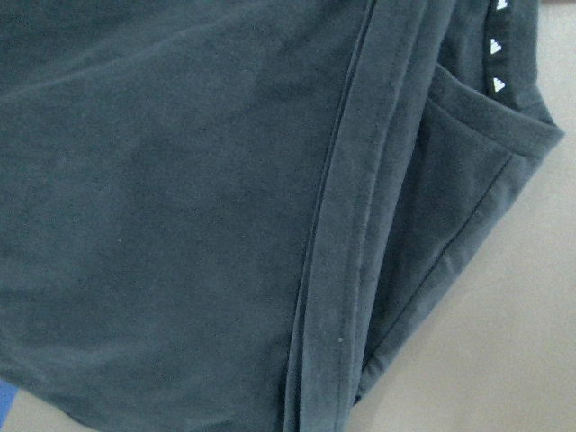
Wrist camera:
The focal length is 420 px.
Estimate the camera's range to pixel (x=291, y=315). Use inches. Tell me briefly. Depth: 7.0 inches.
Between pixel (x=297, y=211) and pixel (x=548, y=353), how far is it? Use inches. Tell me briefly. ~5.1 inches
How much distance lies between pixel (x=291, y=315) and pixel (x=110, y=237), point to point? Use inches. Tell me briefly. roughly 3.3 inches
How far is pixel (x=536, y=93) to pixel (x=526, y=242)? Use inches. Tell me briefly. ~2.7 inches
Are the camera and pixel (x=168, y=375) separated by more than 10 inches? Write 1 for yes and 0 for no. 0
In this image, is pixel (x=110, y=237) over 4 inches away from the camera? Write 1 for yes and 0 for no. 1
So how far away from us is pixel (x=297, y=211) in this picture? Use inches. Tell me briefly. 7.1 inches, roughly.
What distance separates pixel (x=526, y=242) from the camera? Use inches. Tell me briefly. Around 7.5 inches.
